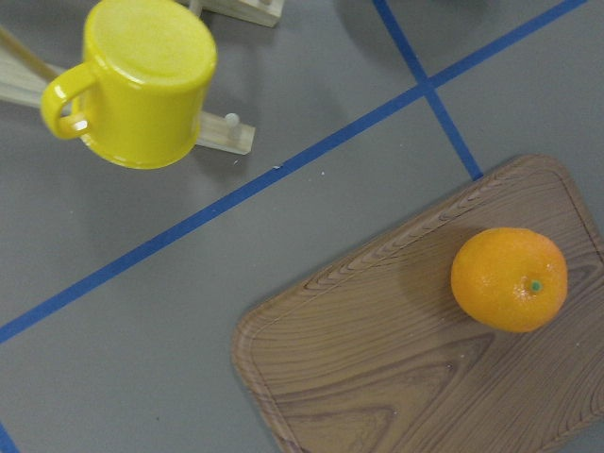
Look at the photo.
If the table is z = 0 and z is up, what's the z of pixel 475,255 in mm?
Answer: 50 mm
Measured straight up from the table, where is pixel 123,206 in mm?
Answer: 0 mm
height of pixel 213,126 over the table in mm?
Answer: 25 mm
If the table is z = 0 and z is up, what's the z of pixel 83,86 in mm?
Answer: 107 mm
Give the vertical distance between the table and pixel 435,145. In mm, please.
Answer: 0 mm
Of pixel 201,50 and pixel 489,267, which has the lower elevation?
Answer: Pixel 489,267
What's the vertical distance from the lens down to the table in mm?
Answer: 334 mm
